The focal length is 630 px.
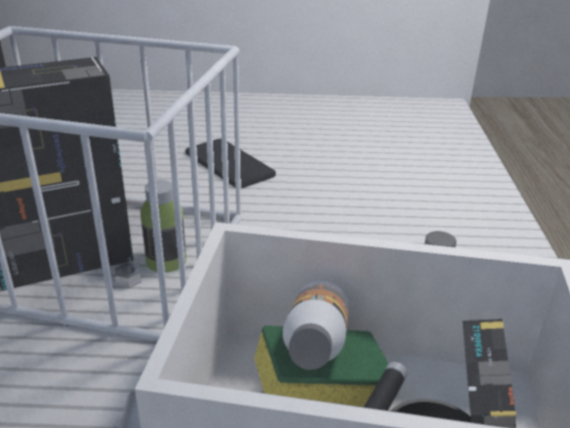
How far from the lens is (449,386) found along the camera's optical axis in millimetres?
552

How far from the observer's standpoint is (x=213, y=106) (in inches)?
43.85

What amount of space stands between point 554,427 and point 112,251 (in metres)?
0.465

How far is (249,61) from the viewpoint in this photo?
44.94 inches

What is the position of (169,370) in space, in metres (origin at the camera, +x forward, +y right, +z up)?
(0.418, -0.078, -0.105)

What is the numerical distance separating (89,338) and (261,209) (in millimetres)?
294

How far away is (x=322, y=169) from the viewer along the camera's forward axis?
2.997 ft

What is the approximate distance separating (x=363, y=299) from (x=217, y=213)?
0.284m

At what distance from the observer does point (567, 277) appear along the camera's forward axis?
1.636 ft

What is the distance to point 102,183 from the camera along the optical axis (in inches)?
25.48

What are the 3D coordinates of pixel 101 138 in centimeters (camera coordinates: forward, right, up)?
(62.4, -18.1, 7.4)

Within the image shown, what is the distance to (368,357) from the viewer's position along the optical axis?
50.8 centimetres

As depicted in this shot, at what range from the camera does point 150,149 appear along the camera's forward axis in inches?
19.25

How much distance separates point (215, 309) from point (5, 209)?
243 mm
